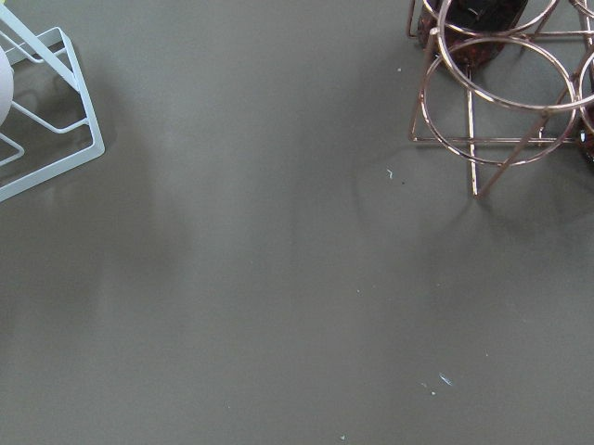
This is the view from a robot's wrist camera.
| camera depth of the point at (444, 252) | 292 millimeters. |
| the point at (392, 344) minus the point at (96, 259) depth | -45 millimeters. |
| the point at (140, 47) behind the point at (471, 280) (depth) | 90 millimeters. |
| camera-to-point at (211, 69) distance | 358 millimeters. |
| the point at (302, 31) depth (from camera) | 357 millimeters. |
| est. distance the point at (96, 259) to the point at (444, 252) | 253 millimeters. |
